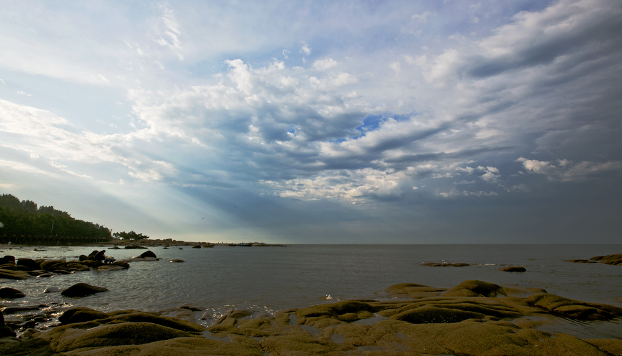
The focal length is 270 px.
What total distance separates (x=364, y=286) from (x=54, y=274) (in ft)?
121

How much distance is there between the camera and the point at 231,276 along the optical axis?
37312 mm

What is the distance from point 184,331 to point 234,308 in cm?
723

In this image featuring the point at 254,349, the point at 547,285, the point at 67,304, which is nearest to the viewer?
the point at 254,349

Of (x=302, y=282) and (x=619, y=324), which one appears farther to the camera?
(x=302, y=282)

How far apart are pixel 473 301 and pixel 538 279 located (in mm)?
24779

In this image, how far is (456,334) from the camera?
11.3 m

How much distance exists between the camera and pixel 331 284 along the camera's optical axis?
29547 mm

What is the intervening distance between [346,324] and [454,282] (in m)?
23.0

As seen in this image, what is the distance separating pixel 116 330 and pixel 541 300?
75.4 feet

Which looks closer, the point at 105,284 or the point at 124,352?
the point at 124,352

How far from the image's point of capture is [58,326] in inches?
460

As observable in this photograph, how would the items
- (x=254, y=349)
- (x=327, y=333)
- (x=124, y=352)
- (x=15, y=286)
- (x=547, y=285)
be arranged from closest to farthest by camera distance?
(x=124, y=352) → (x=254, y=349) → (x=327, y=333) → (x=15, y=286) → (x=547, y=285)

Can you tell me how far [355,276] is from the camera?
3778 cm

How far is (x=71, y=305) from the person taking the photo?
17.4 meters

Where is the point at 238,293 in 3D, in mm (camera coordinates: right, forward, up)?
(-6455, 24312, -10305)

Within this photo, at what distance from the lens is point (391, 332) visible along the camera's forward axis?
1236 centimetres

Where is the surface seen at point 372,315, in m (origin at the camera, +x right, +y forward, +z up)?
(3.54, 15.62, -7.87)

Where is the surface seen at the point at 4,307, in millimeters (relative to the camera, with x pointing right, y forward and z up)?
(-17720, 15789, -7520)

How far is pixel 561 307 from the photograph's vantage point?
15891mm

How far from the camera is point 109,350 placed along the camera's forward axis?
8.34m

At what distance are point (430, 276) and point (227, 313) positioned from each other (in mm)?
30893
